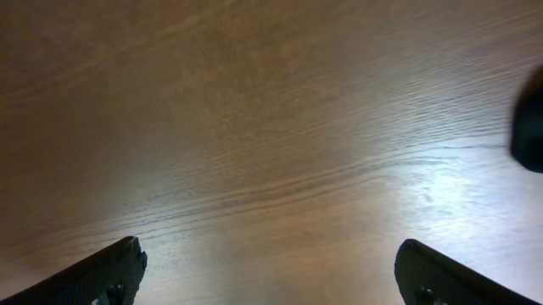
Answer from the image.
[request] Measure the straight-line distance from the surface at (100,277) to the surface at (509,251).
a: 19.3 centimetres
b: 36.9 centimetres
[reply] b
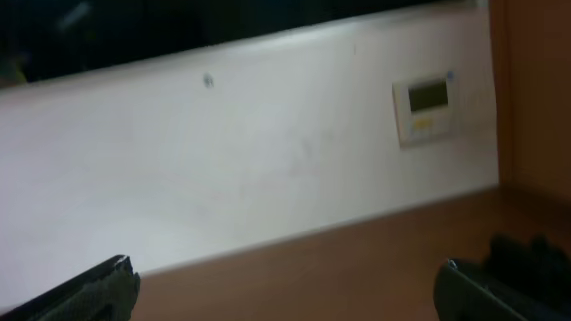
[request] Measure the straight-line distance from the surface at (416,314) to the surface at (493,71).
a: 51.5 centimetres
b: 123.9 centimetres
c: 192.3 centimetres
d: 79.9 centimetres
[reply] a
